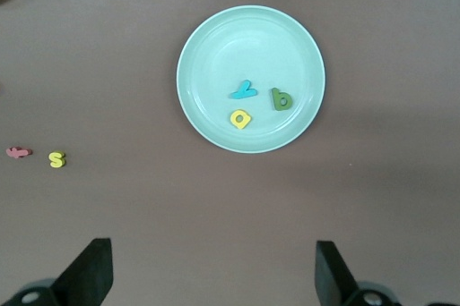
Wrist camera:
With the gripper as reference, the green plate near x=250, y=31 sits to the right.
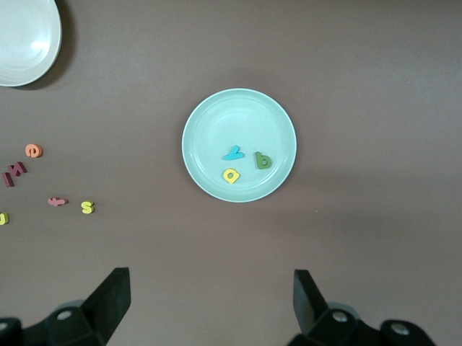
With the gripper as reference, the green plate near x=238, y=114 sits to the right.
